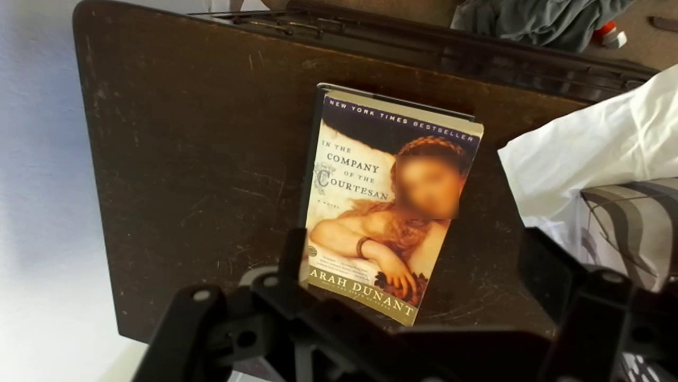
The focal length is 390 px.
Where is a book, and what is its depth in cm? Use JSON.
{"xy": [394, 146], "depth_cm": 33.5}
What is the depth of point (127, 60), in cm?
41.1
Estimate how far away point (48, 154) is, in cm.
70.2
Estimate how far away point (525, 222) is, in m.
0.376
